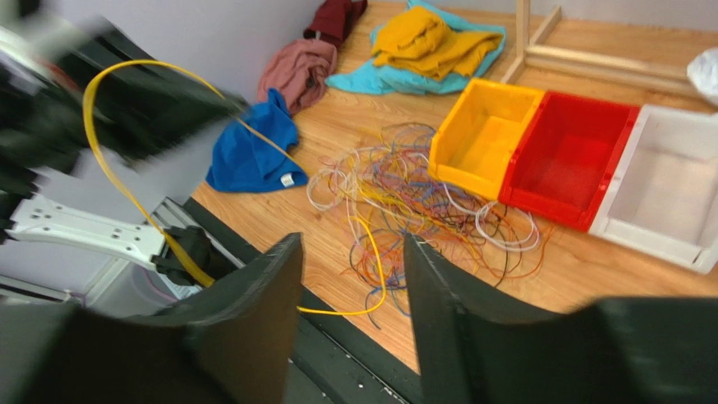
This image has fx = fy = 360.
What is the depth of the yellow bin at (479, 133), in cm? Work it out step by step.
Real size ≈ 18.2 cm
Opposite edges: (457, 185), (503, 84)
Apparent size = √((503 - 457)² + (185 - 84)²) = 111 px
Depth = focal length × real size / apparent size = 360 × 18.2 / 111 = 59.0 cm
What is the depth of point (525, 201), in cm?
50.5
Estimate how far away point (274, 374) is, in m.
0.098
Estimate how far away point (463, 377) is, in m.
0.068
